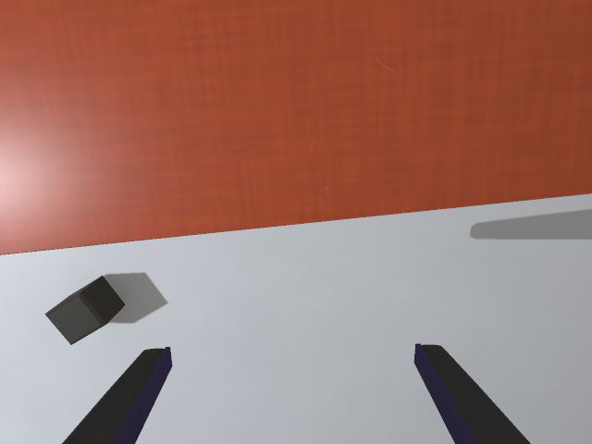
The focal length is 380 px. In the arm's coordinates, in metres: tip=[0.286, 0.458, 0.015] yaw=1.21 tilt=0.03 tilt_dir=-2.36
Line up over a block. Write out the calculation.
Block: pixel (86, 310)
Spot straight below the gripper: (296, 247)
Error right in the image ≈ -0.096 m
Error up in the image ≈ -0.021 m
Image right, in the arm's axes = (cos(yaw), sin(yaw)) = (cos(1.21), sin(1.21)) = (0.353, 0.936)
Image up, in the arm's axes = (-sin(yaw), cos(yaw)) = (-0.936, 0.353)
Move = error right × image right + error up × image up = -0.096 × (0.353, 0.936) + (-0.021) × (-0.936, 0.353) = (-0.014, -0.097) m
Goal = tip + move = (0.286, 0.458) + (-0.014, -0.097) = (0.272, 0.361) m
Length of the move = √((-0.014)² + (-0.097)²) = 0.098 m
Already lined up (within 0.02 m)? 0.098 ≥ 0.02, so no
